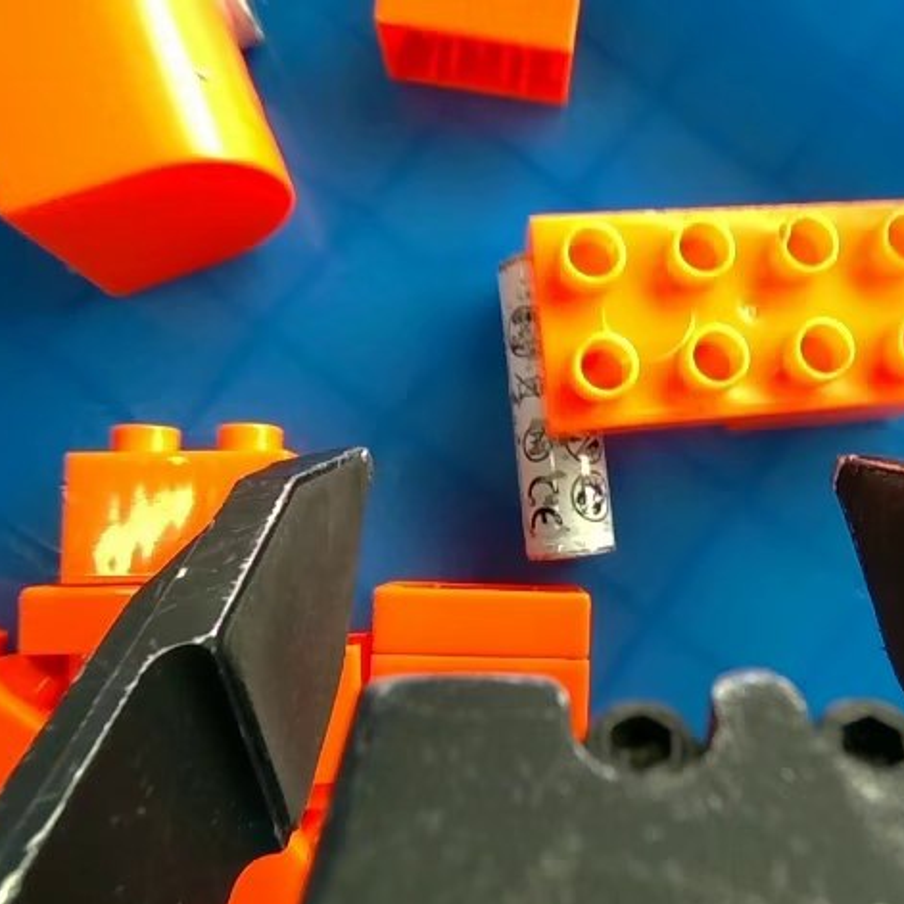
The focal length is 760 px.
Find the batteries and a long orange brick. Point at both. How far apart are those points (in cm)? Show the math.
Batteries: at (557, 461), depth: about 10.4 cm
Long orange brick: at (741, 319), depth: about 10.0 cm
Gap in the image plane: about 3.1 cm
Depth gap = 10.4 - 10.0 = 0.4 cm
Distance = sqrt(gap in the image plane^2 + depth gap^2) = sqrt(3.1^2 + 0.4^2) = 3.1 cm
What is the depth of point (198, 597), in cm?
6.2
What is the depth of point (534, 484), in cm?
10.4
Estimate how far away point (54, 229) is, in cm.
9.2
